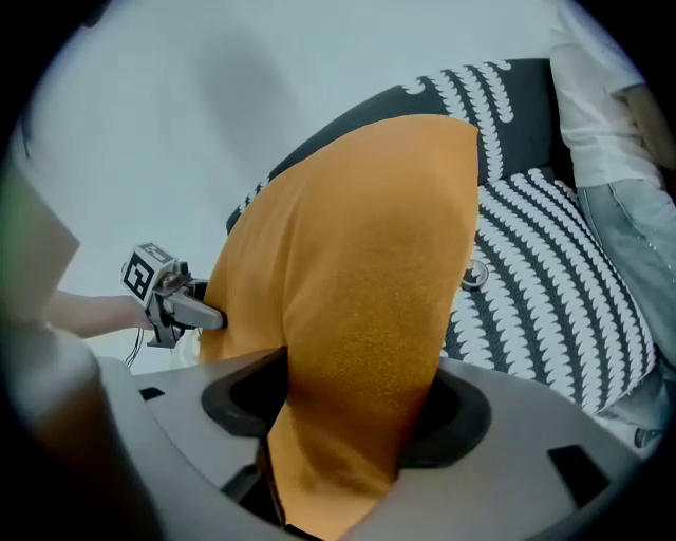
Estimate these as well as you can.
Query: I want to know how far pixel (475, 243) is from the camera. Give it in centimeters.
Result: roughly 26.4 cm
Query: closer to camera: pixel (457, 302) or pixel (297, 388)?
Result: pixel (297, 388)
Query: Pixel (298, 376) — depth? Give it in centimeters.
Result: roughly 7.1 cm
